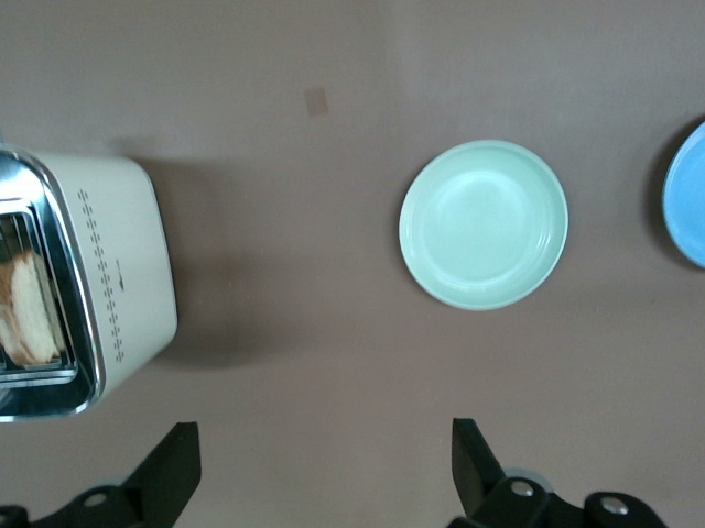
Side to side, the width of the pale mint-green plate at (483, 222) is about 0.200 m.
The vector from the blue plate at (684, 189) to the bread slice at (30, 330) has a length of 0.700 m.
Checking the toaster at (89, 305) against the blue plate at (684, 189), the one with less depth is the toaster.
